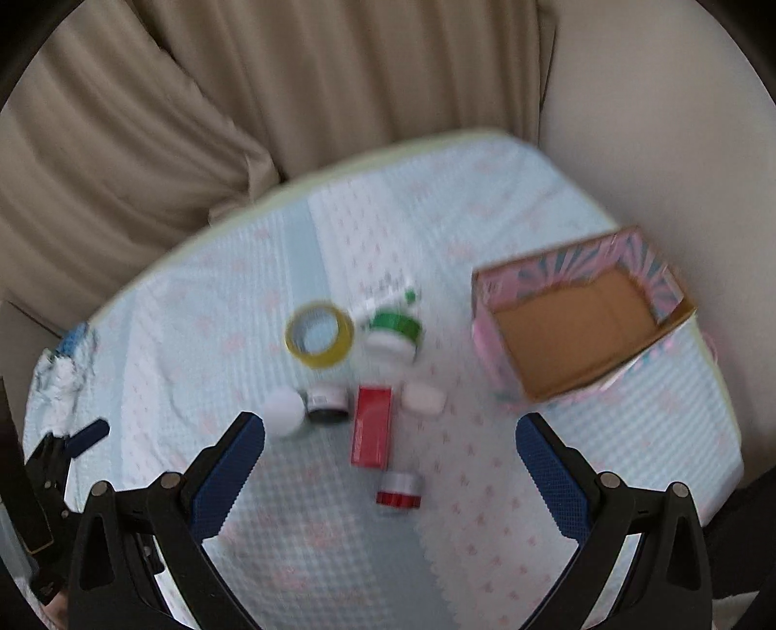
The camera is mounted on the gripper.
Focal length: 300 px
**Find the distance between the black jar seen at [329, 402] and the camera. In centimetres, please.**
about 37.7 cm

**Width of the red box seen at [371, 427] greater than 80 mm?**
no

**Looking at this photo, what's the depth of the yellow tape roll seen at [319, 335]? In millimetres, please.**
about 448 mm

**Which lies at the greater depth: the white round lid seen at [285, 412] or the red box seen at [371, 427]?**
the white round lid

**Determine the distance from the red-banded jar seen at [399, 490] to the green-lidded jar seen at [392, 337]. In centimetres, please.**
about 18.8 cm

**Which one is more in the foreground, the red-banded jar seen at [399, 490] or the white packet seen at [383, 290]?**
the red-banded jar

